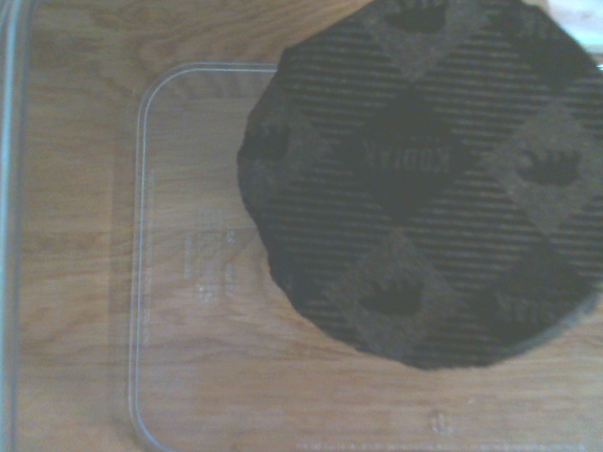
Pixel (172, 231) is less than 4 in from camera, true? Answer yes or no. no
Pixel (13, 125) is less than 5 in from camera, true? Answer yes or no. no
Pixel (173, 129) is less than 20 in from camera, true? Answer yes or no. yes
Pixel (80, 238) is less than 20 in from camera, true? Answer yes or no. yes
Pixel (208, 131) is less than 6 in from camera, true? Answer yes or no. no
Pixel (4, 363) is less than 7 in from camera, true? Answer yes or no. no
